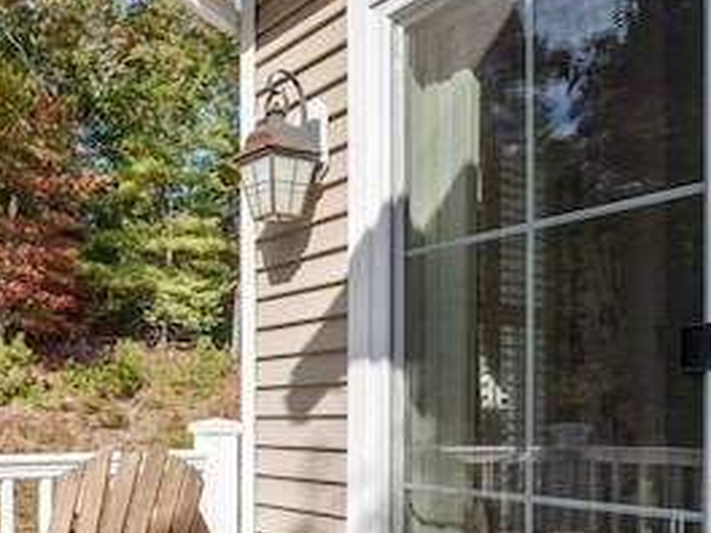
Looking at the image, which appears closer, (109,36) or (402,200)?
(402,200)

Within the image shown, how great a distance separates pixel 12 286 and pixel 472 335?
9.03m

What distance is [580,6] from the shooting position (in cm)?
227

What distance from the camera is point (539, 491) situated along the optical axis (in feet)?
7.11

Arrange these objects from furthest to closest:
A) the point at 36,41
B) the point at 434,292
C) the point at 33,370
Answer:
the point at 36,41 → the point at 33,370 → the point at 434,292

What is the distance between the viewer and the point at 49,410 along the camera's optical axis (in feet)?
30.7

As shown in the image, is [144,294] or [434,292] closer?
[434,292]

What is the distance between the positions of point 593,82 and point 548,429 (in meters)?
0.81

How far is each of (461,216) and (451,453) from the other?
637 millimetres

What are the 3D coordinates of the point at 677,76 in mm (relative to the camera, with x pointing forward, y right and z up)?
(2048, 649, 382)

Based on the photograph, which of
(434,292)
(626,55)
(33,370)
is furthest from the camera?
(33,370)

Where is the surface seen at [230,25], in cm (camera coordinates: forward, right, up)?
(353, -50, 93)

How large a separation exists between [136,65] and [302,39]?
1001 cm

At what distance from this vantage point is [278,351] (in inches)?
121

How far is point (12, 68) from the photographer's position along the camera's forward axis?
11.1 metres

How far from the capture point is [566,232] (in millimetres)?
2206

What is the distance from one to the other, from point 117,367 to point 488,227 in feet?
28.5

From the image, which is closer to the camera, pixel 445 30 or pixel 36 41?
pixel 445 30

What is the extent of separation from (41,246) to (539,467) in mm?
9556

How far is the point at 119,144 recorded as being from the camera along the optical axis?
1200 centimetres

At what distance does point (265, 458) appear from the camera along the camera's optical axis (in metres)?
3.10

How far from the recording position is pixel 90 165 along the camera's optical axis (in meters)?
11.6

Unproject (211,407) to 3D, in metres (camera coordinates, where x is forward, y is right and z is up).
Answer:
(9.99, -1.66, -1.63)
